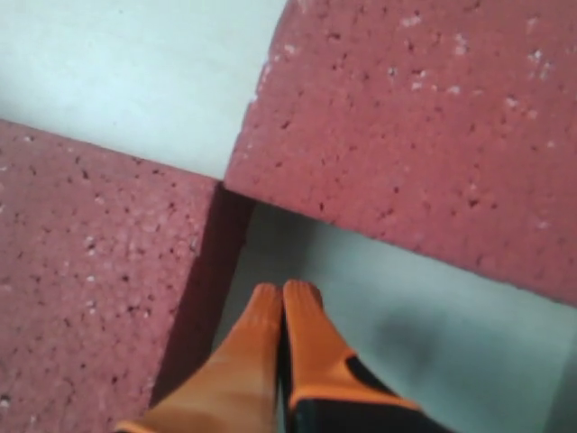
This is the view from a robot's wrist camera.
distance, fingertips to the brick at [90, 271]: 5 cm
